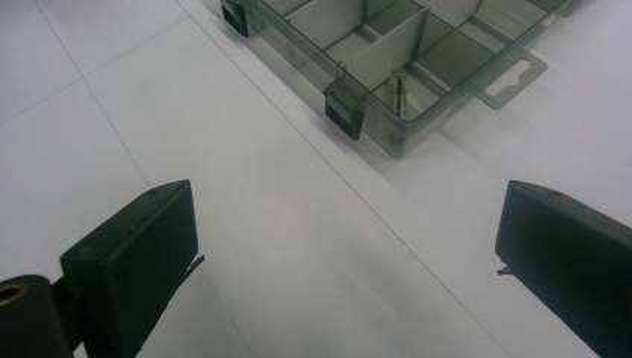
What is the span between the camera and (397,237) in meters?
0.172

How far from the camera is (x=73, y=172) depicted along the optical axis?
20.3 centimetres

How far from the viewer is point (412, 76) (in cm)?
21.1

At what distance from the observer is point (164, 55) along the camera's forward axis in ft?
0.781

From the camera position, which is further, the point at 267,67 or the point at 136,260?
the point at 267,67

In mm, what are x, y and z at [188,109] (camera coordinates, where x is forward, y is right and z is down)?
(216, -85, -46)

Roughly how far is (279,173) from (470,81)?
0.369ft

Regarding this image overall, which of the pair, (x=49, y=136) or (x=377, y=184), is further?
(x=49, y=136)

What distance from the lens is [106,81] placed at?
9.15 inches

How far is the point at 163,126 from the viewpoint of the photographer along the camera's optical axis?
0.212 m

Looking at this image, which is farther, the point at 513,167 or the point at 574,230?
the point at 513,167

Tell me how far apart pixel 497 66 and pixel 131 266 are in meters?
0.181

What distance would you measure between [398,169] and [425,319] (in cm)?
8.0

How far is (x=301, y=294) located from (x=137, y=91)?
0.179 meters

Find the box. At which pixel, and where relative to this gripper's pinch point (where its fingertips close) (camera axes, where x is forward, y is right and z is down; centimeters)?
[418,45], offset (9.0, 5.6, -9.0)

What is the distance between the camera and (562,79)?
0.204 meters

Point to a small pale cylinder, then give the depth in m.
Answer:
(400, 85), 0.205 m

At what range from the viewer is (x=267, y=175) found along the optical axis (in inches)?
7.57

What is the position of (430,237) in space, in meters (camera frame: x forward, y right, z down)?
(0.171, 0.060, 0.031)
